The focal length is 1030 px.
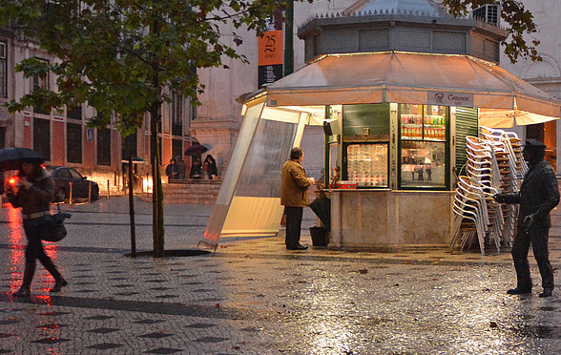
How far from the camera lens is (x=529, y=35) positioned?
36167 millimetres

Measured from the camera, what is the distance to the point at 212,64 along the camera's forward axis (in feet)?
47.3

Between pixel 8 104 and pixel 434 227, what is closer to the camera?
pixel 8 104

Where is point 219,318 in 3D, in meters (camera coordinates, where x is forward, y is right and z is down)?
(8.84, -0.52, 1.20)

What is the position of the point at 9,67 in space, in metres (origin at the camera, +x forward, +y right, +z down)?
(44.11, -11.69, -4.74)

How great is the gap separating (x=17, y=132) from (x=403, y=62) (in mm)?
30594

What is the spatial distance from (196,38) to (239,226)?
431cm

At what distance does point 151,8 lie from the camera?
14.0 meters

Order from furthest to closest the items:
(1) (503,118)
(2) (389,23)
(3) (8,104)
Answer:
(1) (503,118)
(2) (389,23)
(3) (8,104)

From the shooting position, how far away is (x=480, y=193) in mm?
15854

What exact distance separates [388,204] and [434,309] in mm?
6945

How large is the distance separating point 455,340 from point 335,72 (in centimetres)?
889

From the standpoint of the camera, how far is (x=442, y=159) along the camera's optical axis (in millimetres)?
16448

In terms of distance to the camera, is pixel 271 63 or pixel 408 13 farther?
pixel 271 63

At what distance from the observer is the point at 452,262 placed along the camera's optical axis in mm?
13976

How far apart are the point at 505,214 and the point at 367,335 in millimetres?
9461

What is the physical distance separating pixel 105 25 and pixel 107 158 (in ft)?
123

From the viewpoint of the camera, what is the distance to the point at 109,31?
13878 millimetres

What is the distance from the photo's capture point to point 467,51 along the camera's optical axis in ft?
54.6

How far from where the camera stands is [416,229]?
53.4 ft

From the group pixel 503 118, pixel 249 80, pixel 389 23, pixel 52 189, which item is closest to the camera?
pixel 52 189

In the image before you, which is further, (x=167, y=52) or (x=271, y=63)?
(x=271, y=63)

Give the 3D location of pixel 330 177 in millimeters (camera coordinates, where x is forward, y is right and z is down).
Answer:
(17442, 843, 6)
